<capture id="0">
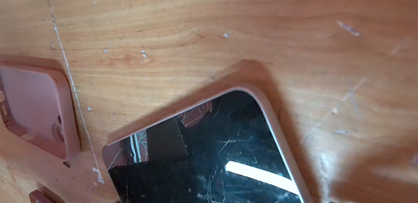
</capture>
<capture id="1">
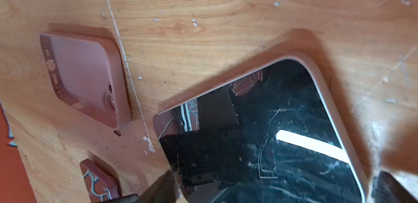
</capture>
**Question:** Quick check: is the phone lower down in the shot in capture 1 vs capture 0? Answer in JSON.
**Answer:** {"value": "no"}

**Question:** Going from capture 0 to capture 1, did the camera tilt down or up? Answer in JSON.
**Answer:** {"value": "down"}

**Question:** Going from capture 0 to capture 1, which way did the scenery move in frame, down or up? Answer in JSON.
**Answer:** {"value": "up"}

